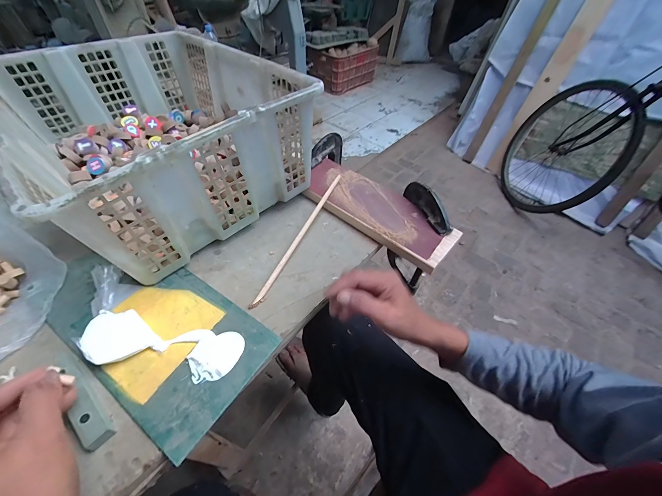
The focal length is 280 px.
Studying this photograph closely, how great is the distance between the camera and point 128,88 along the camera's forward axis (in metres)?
0.58

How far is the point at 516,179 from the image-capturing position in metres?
1.75

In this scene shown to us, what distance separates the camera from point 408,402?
1.355ft

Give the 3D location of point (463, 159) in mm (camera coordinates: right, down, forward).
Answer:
(947, -630, 2008)

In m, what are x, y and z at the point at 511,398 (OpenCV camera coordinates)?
(0.230, 0.191, 0.359)

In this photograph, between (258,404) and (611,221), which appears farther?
(611,221)

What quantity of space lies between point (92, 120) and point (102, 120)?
1.5 cm

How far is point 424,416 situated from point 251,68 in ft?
1.96

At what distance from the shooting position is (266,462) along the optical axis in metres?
0.88

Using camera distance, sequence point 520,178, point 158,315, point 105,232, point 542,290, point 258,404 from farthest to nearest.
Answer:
point 520,178 → point 542,290 → point 258,404 → point 158,315 → point 105,232

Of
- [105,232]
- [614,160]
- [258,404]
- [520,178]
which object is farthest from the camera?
[520,178]

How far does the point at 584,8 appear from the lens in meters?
1.25

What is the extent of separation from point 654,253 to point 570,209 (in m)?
0.42

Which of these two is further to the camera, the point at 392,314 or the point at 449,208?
the point at 449,208

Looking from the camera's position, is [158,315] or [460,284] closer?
[158,315]

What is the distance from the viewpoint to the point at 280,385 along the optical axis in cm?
100.7

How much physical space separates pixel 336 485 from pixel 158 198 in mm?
976

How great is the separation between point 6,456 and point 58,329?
7.14 inches

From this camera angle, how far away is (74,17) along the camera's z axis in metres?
1.78

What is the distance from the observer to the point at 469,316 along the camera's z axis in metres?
1.23

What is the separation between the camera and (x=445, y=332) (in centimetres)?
34.8

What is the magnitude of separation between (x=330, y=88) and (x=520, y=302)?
2296 millimetres

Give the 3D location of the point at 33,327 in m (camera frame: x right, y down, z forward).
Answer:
(-0.346, 0.093, 0.328)
